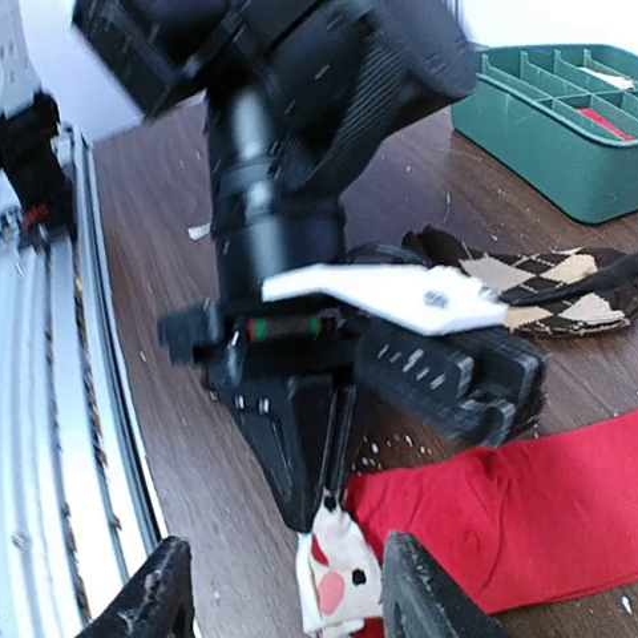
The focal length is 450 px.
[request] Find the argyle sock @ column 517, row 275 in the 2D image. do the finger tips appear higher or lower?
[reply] Lower.
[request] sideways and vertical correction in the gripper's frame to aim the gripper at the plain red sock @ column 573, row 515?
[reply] Right 13.7 cm, down 6.6 cm.
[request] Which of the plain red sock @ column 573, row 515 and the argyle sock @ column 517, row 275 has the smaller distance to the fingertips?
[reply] The plain red sock.
